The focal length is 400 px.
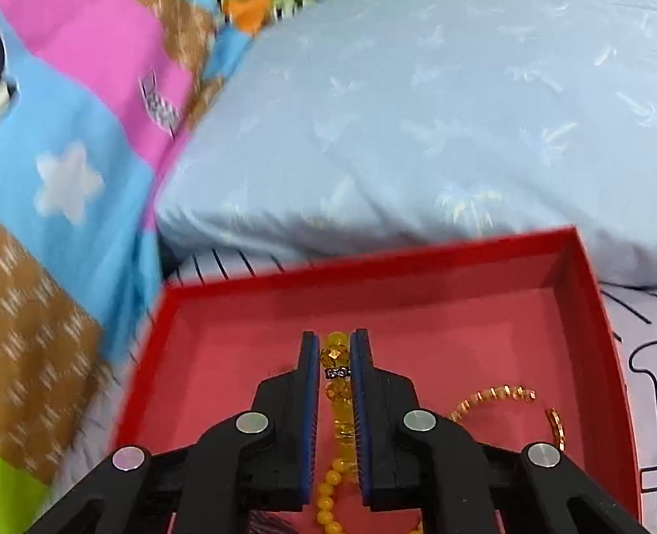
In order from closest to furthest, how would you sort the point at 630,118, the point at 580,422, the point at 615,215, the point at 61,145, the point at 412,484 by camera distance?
1. the point at 412,484
2. the point at 580,422
3. the point at 615,215
4. the point at 630,118
5. the point at 61,145

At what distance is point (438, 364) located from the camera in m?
0.200

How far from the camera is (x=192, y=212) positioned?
12.30 inches

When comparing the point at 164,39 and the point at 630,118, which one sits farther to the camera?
the point at 164,39

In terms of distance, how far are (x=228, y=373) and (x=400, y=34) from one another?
378 mm

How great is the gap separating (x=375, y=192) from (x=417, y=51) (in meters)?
0.203

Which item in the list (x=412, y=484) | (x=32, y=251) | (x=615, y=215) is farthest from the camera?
(x=32, y=251)

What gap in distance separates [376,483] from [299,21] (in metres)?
0.634

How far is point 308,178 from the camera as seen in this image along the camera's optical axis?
274 mm

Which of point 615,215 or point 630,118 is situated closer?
point 615,215

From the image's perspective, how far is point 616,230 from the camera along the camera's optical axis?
16.9cm

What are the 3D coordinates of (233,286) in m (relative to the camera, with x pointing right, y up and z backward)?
(-0.056, -0.012, -0.231)

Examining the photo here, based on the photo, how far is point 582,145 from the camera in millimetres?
208

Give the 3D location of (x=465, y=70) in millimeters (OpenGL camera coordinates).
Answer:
(116, 166, -298)

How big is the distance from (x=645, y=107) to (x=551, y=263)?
6.37 inches

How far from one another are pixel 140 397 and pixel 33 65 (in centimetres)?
30.3

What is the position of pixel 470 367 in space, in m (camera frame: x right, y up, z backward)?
(0.072, -0.052, -0.192)

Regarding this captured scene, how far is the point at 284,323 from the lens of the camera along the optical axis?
25.0 centimetres

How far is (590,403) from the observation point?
0.145 meters

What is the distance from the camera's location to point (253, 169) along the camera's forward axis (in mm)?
307

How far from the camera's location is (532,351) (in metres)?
0.184

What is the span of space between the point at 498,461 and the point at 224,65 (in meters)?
0.526
